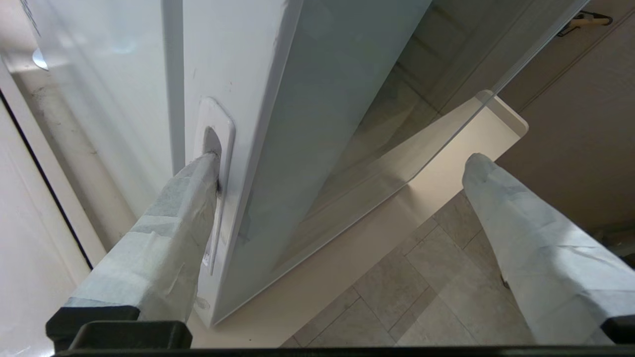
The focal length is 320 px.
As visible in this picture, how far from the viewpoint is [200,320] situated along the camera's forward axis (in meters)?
0.325

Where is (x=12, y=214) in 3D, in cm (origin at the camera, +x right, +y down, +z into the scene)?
(-32.2, 3.4, 33.4)

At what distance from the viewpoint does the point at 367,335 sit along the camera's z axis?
1297 mm

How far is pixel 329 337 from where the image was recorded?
1.241 metres

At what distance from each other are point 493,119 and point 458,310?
1.071 m

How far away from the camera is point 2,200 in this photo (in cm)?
33.6

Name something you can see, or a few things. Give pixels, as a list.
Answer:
- recessed handle (211, 144)

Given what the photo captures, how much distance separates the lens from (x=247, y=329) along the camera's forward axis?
349mm

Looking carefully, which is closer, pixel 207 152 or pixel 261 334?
pixel 207 152

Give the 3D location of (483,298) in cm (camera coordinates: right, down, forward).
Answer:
(81.4, 57.5, 157.0)

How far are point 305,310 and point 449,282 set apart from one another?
4.464 feet

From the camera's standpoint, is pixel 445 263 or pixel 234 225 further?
pixel 445 263

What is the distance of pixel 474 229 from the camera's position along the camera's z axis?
1.735m

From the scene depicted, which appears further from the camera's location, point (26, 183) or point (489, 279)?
point (489, 279)

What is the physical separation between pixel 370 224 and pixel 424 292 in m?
1.160

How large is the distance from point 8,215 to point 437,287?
1.529 metres

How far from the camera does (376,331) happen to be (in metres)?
1.320

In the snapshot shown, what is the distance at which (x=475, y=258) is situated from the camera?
1.656 metres
